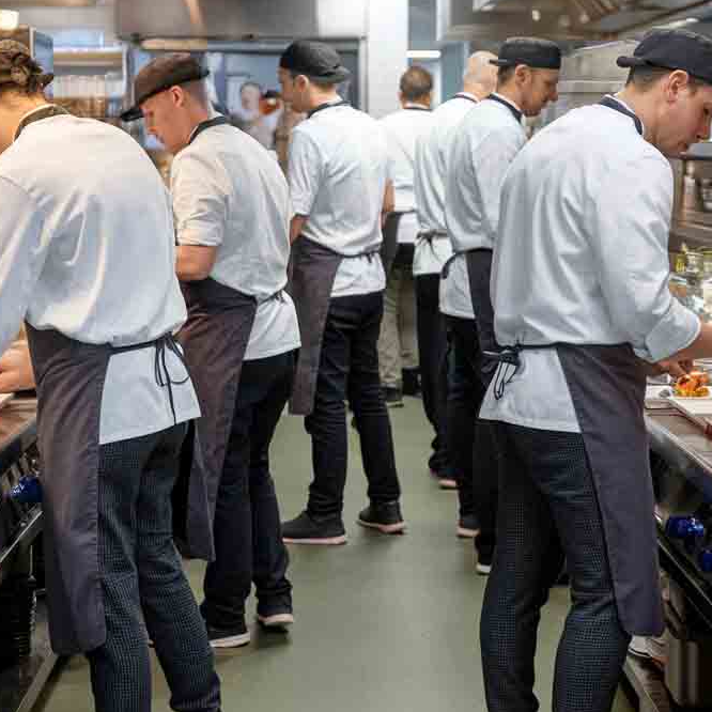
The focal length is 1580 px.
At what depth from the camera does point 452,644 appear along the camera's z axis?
15.2 feet

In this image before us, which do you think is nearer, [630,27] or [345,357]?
[345,357]

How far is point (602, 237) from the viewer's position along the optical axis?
3.01m

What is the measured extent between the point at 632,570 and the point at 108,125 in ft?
4.60

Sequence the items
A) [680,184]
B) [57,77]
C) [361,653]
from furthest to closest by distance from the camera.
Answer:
[57,77], [680,184], [361,653]

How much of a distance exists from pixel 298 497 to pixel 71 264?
3.59m

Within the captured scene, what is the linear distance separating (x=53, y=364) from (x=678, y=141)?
1348mm

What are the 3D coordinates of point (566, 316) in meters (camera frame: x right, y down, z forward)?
(0.41, -0.08, 3.10)

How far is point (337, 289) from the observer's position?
5546 millimetres

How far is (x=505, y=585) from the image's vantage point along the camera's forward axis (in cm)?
341

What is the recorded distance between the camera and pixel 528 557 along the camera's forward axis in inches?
133

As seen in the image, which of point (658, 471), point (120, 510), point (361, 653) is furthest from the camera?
point (361, 653)

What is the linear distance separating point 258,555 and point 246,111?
6.06m

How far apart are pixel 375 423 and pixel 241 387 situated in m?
1.46

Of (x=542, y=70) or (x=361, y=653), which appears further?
(x=542, y=70)

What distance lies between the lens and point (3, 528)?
3.47 m

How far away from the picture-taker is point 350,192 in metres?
5.59

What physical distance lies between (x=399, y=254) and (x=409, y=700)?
15.3 feet

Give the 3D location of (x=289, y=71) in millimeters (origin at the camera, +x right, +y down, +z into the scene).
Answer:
(-238, -1014, 5602)

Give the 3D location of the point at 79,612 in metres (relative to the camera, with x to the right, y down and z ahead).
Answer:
(-0.54, 0.50, 3.12)

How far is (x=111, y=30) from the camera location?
33.7 ft

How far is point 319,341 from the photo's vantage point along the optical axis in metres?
5.50

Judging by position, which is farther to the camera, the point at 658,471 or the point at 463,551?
the point at 463,551
